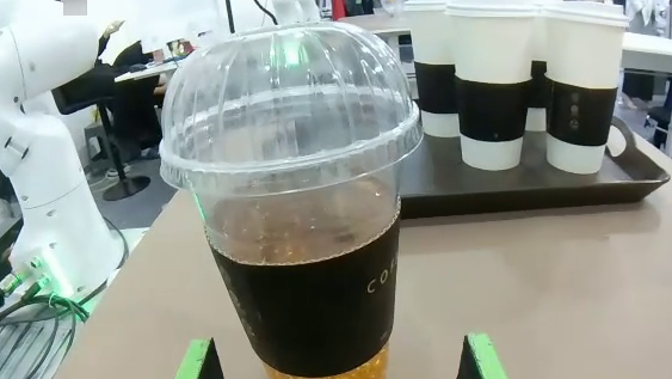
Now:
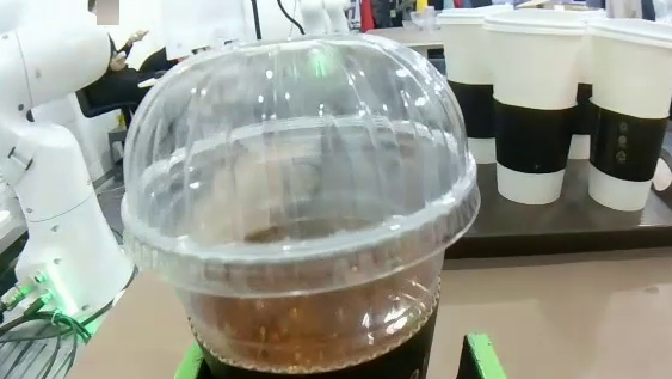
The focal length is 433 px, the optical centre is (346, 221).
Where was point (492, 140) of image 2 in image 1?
[455, 115]
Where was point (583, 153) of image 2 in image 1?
[540, 125]
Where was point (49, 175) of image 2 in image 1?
[44, 162]
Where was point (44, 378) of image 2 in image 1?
[44, 358]
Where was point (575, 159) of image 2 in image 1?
[534, 131]
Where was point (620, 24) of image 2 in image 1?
[571, 6]
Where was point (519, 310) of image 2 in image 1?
[482, 257]
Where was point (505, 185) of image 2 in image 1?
[468, 154]
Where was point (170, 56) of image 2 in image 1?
[145, 50]
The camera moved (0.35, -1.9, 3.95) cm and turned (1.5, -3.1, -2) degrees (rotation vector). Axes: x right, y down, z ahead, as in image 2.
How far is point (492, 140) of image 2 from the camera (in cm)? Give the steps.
Match in image 1: (455, 115)
Lens distortion: too large to triangulate
Depth by eye ≈ 44.3 cm
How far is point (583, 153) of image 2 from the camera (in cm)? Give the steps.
Match in image 1: (540, 125)
Lens distortion: too large to triangulate
Depth by eye ≈ 45.4 cm
